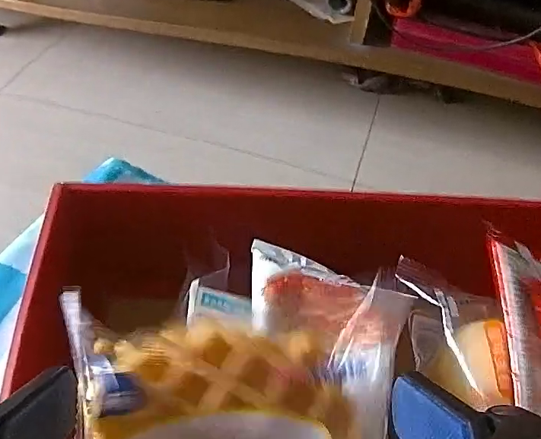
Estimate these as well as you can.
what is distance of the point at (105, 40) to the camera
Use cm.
96.4cm
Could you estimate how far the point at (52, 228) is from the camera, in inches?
8.8in
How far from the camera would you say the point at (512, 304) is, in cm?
21.0cm
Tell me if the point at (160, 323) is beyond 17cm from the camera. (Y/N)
Y
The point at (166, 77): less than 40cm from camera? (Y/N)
N
